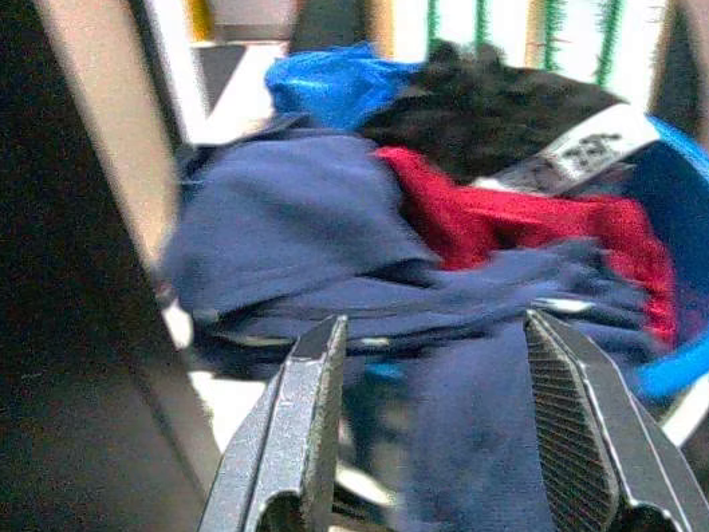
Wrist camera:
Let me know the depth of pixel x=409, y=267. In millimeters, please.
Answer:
260 millimeters
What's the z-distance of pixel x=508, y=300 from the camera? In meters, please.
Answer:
0.238 meters
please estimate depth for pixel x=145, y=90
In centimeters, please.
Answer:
106.8 centimeters
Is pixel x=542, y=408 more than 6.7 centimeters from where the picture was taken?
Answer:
yep
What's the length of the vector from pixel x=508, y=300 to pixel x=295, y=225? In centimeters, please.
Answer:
10.2 centimeters
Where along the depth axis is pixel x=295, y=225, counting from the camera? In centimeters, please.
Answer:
25.5 centimeters
